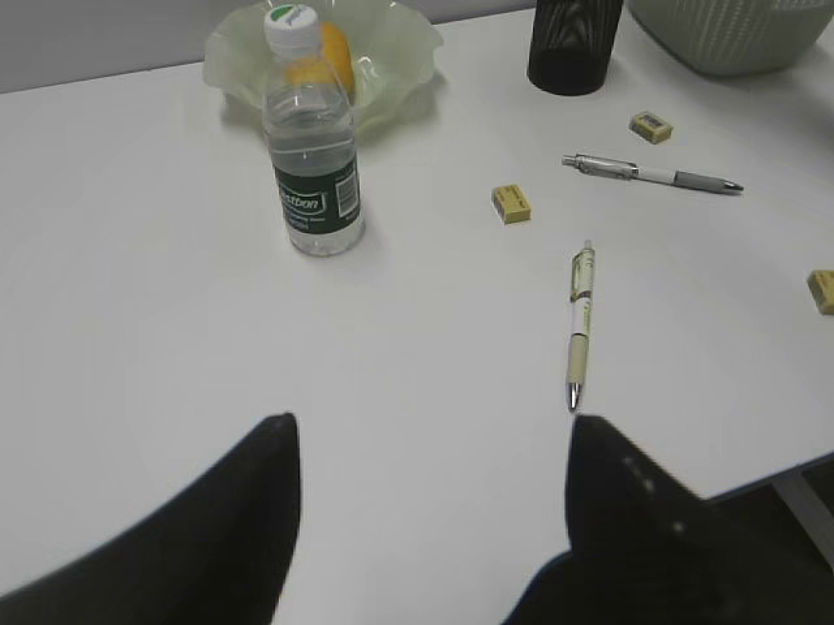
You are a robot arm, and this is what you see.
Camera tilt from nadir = 40 degrees
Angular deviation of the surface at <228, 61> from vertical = 45 degrees
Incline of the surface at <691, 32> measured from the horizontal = 85 degrees
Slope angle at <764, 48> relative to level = 78 degrees
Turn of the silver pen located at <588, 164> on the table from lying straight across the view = 17 degrees
